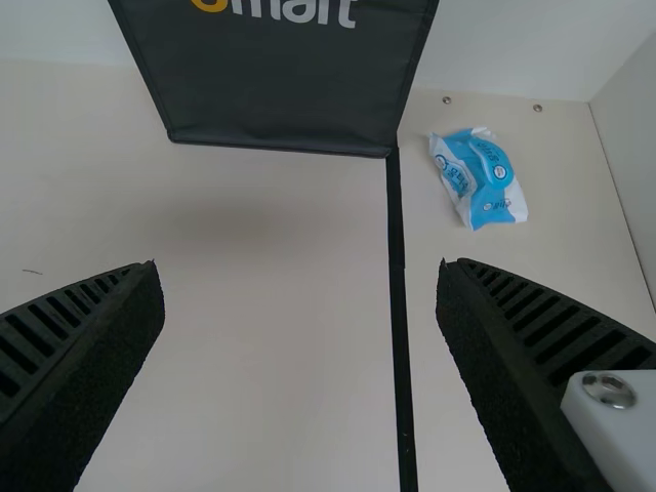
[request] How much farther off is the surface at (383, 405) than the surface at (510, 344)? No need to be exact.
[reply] 327 mm
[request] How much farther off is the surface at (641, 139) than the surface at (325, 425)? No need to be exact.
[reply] 120 mm
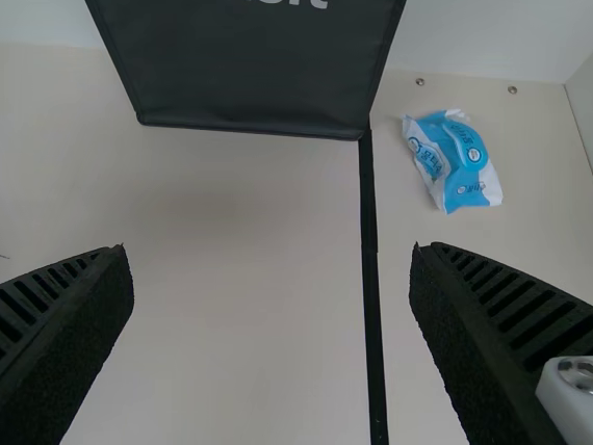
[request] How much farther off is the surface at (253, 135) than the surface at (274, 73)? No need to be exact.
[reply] 83 mm
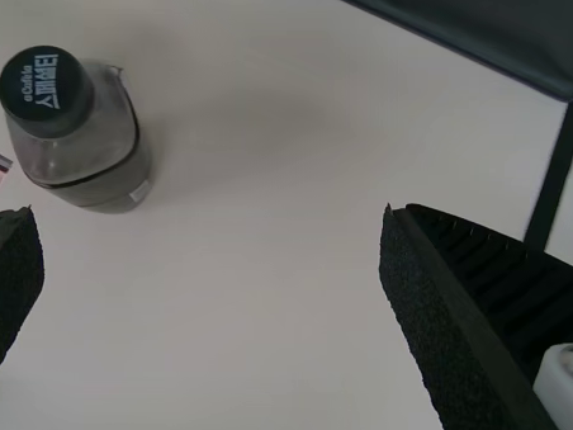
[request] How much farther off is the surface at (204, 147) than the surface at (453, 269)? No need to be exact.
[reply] 284 mm
